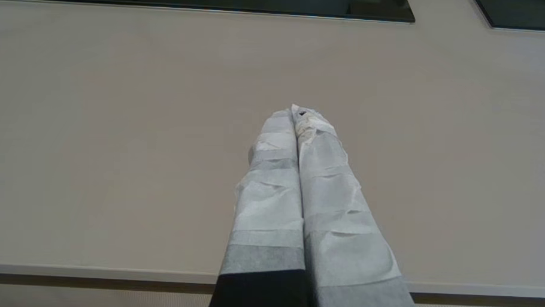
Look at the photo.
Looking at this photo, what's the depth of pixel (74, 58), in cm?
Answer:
approx. 33.3 centimeters
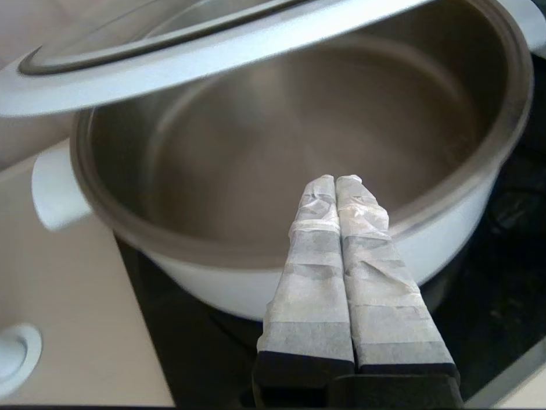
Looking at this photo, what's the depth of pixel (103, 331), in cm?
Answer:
approx. 30.3 centimeters
